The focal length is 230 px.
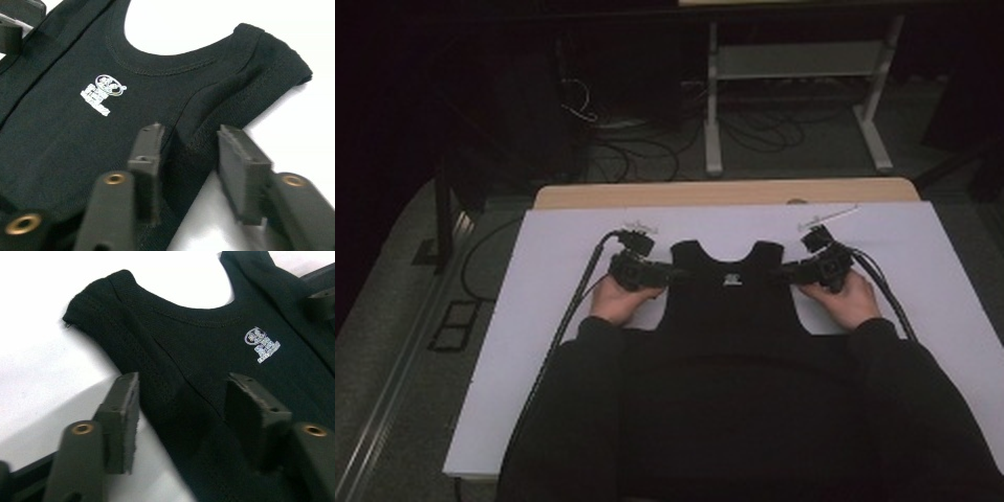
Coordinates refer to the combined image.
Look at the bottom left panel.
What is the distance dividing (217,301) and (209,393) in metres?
0.083

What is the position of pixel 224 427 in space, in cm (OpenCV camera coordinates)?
(3.0, 2.7, 12.0)

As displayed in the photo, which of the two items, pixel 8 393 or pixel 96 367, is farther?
pixel 96 367

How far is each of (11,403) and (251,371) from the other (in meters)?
0.132

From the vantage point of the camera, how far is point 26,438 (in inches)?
3.56

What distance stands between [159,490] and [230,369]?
0.083 meters

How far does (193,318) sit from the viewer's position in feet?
0.505

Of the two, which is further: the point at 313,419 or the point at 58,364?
the point at 313,419

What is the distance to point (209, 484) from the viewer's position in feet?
0.344

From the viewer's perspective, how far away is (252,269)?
0.678ft

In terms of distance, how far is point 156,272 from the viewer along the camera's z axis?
167 millimetres

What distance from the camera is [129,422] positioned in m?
0.074

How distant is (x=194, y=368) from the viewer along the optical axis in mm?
134

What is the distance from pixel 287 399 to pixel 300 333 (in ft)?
0.252

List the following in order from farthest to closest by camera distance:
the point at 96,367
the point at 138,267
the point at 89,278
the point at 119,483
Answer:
the point at 138,267 > the point at 89,278 > the point at 96,367 > the point at 119,483

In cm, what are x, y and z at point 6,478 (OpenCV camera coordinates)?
(-3.7, 2.3, 5.1)

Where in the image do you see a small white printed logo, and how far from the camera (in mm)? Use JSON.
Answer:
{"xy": [262, 344], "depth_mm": 165}

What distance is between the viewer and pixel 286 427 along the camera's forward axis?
70 mm
